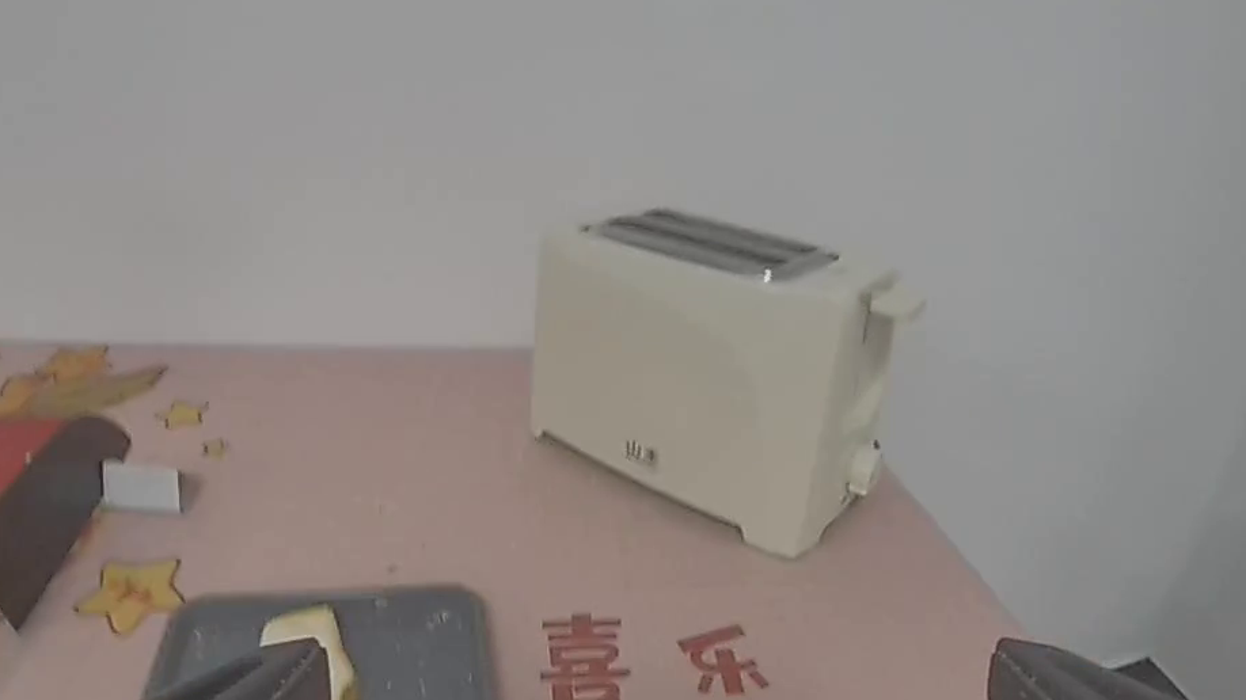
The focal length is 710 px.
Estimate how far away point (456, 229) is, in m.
0.608
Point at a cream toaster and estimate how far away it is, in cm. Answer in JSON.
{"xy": [714, 364], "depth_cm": 40.0}
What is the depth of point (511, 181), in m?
0.603
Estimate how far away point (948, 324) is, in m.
0.756
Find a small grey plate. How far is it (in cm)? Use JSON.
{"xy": [416, 638], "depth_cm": 31.8}
